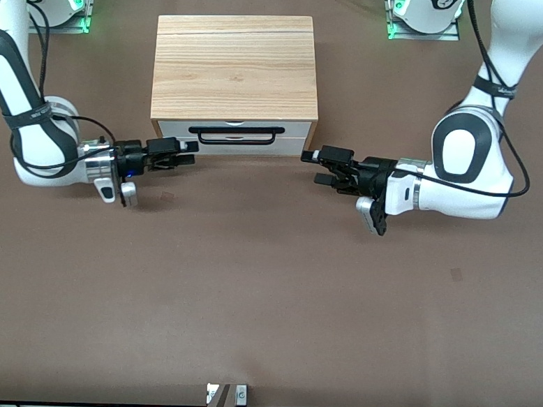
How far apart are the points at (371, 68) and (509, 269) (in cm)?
60.1
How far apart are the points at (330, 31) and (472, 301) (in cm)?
77.7
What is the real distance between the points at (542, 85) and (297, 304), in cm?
87.9
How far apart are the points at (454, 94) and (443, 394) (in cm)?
72.9
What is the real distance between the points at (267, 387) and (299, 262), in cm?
27.8
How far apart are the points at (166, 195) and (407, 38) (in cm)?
78.7
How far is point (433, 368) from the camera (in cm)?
98.0
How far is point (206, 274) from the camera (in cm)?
105.0
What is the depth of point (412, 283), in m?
1.041
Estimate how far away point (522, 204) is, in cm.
110.3
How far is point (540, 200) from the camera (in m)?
1.105
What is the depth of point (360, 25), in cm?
127.1
